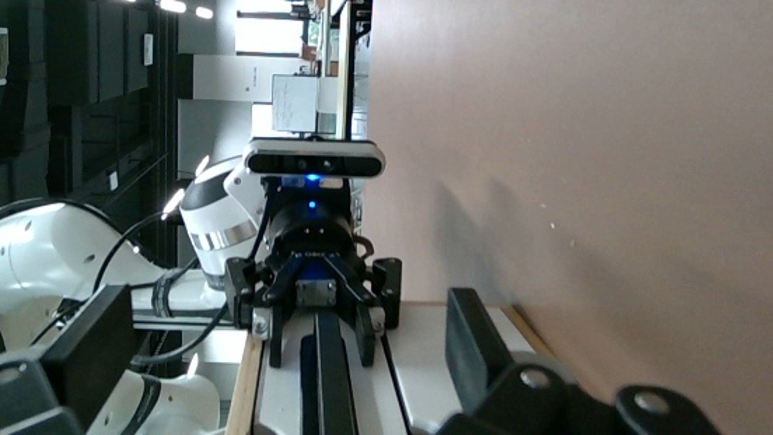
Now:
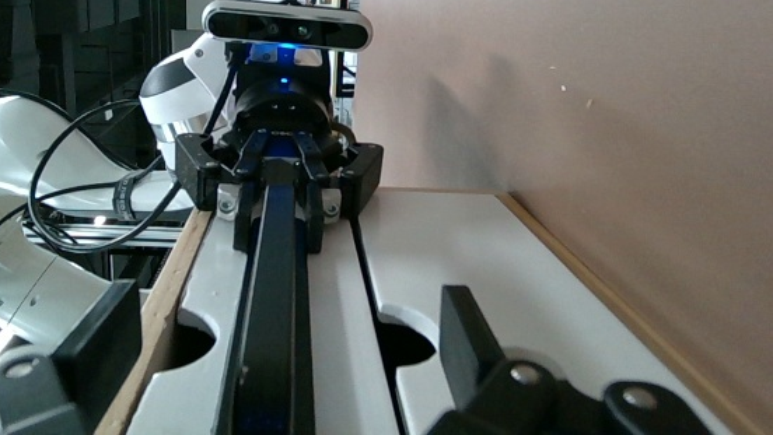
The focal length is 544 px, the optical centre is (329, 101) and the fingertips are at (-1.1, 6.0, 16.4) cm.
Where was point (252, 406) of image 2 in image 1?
out of view
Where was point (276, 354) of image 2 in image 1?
out of view
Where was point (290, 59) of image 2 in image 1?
[315, 182]
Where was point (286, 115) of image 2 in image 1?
[316, 237]
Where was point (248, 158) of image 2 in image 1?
[282, 279]
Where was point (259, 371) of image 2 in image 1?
out of view
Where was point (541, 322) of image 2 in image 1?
out of view
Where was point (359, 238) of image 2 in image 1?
[388, 351]
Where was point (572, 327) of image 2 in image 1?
out of view
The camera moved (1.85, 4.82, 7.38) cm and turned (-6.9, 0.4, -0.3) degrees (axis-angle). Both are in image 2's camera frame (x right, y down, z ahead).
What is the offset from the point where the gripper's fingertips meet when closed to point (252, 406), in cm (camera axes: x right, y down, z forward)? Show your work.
Match in image 1: out of view, so can't triangulate
Depth by eye ≈ 13.6 cm
Right of the camera = (x − centre x) × depth / focal length = (252 − 329) × 13.6 / 544 = -1.9 cm
Down from the camera = (y − centre y) × depth / focal length = (406 − 101) × 13.6 / 544 = 7.6 cm
From the fingertips = (right, down, depth) − fingertips = (-1.9, 7.6, 13.6) − (-1.1, 6.0, 16.4) = (-0.8, 1.6, -2.8) cm
Between the fingers? maybe
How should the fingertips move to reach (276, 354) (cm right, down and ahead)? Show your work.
Match in image 1: out of view, so can't triangulate
Depth by eye ≈ 15.3 cm
Right of the camera = (x − centre x) × depth / focal length = (276 − 329) × 15.3 / 544 = -1.5 cm
Down from the camera = (y − centre y) × depth / focal length = (354 − 101) × 15.3 / 544 = 7.1 cm
From the fingertips = (right, down, depth) − fingertips = (-1.5, 7.1, 15.3) − (-1.1, 6.0, 16.4) = (-0.4, 1.1, -1.1) cm
Between the fingers? maybe
